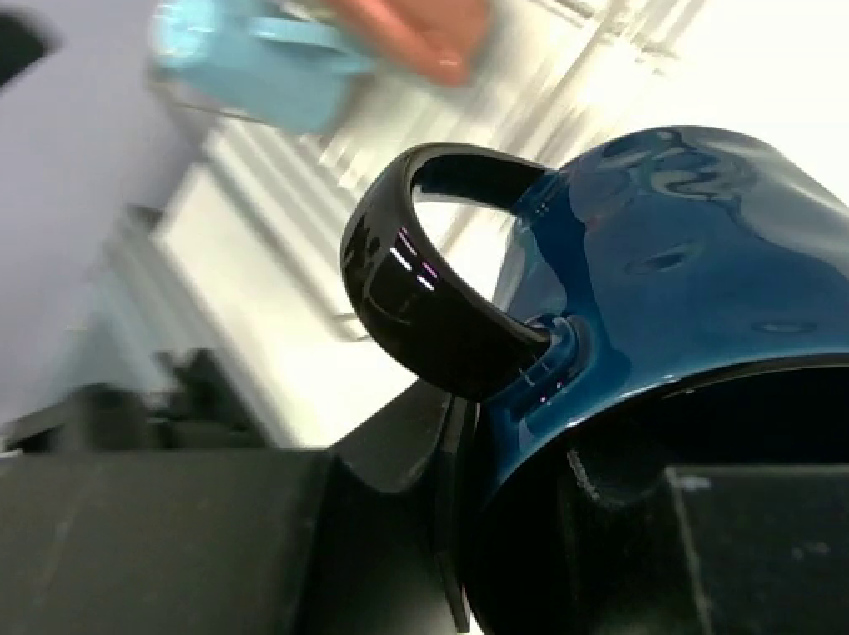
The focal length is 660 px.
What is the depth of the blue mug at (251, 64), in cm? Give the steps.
True size ≈ 7.3 cm
Edges: (232, 108), (278, 7)
Size in pixels = √((278 - 232)² + (108 - 7)²) = 111 px
Distance from the camera = focal length · true size / size in pixels = 660 · 7.3 / 111 = 43.4 cm
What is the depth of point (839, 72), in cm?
33.3
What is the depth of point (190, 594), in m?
0.030
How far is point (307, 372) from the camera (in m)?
0.492
